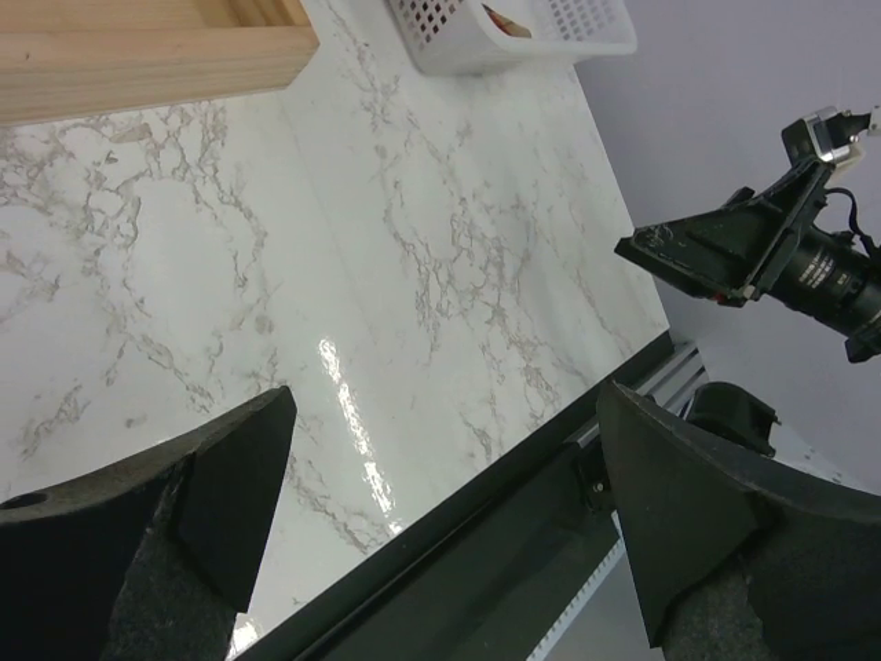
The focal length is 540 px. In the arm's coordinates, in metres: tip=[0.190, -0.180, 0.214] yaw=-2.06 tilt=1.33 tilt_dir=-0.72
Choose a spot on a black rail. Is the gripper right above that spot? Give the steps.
Black rail: pixel (468, 551)
Going straight down, the gripper lands at: (189, 466)
Offset right in the picture: about 0.214 m
Offset up in the picture: about -0.048 m
Picture right, in the arm's axes = (cos(yaw), sin(yaw)) = (cos(-2.06), sin(-2.06)) = (-0.470, -0.883)
Picture up, in the arm's axes = (-sin(yaw), cos(yaw)) = (0.883, -0.470)
Move = offset right * picture right + offset up * picture up = 0.214 * (-0.470, -0.883) + (-0.048) * (0.883, -0.470) = (-0.143, -0.166) m
Goal = tip + move = (0.190, -0.180) + (-0.143, -0.166) = (0.047, -0.346) m
Length of the move = sqrt((-0.143)^2 + (-0.166)^2) = 0.219 m
Lined up (within 0.02 m)? 0.219 >= 0.02, so no
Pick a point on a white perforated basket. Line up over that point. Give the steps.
White perforated basket: pixel (461, 42)
Going straight down, the gripper lands at: (189, 466)
Offset right in the picture: about 0.137 m
Offset up in the picture: about 0.347 m
Picture right, in the arm's axes = (cos(yaw), sin(yaw)) = (cos(-2.06), sin(-2.06)) = (-0.470, -0.883)
Picture up, in the arm's axes = (-sin(yaw), cos(yaw)) = (0.883, -0.470)
Move = offset right * picture right + offset up * picture up = 0.137 * (-0.470, -0.883) + 0.347 * (0.883, -0.470) = (0.242, -0.284) m
Goal = tip + move = (0.190, -0.180) + (0.242, -0.284) = (0.432, -0.464) m
Length of the move = sqrt(0.242^2 + (-0.284)^2) = 0.373 m
Lined up to begin with (within 0.02 m)? 0.373 >= 0.02, so no
